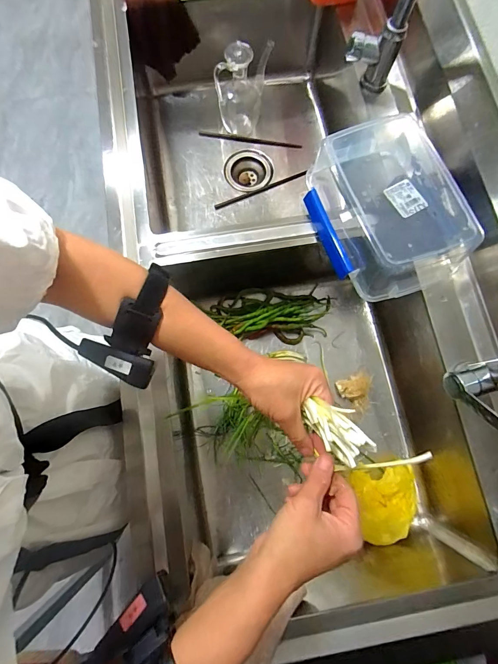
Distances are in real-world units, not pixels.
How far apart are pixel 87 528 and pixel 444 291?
1.904 feet

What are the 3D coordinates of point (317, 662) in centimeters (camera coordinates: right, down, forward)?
(8.0, 38.3, 39.7)

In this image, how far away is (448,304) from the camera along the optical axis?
0.51 meters

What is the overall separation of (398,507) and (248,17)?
3.496 ft

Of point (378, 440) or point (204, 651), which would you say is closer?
point (204, 651)

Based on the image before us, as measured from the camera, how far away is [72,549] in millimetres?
448

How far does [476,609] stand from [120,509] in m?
0.47

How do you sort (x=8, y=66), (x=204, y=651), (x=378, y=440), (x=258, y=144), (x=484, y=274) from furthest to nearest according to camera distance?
(x=8, y=66) > (x=258, y=144) > (x=378, y=440) > (x=484, y=274) > (x=204, y=651)

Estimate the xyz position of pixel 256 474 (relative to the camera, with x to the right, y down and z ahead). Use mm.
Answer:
(14, 260, 623)

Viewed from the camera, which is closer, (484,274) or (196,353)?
(196,353)

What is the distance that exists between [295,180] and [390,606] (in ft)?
2.48

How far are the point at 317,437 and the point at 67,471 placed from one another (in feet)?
0.90

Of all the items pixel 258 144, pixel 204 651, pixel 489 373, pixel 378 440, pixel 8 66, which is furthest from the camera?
pixel 8 66

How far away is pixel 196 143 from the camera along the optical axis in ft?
2.56

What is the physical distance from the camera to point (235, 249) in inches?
20.85

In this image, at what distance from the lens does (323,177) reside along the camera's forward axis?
0.53 metres

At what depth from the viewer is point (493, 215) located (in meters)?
0.52

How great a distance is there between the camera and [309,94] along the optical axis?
0.78 m

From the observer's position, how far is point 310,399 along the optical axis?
1.053ft

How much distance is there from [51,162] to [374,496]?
1769mm

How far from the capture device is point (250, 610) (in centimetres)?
24.6

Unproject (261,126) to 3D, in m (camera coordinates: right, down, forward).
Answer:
(0.029, -0.487, 0.798)

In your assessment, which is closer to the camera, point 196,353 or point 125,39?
point 196,353
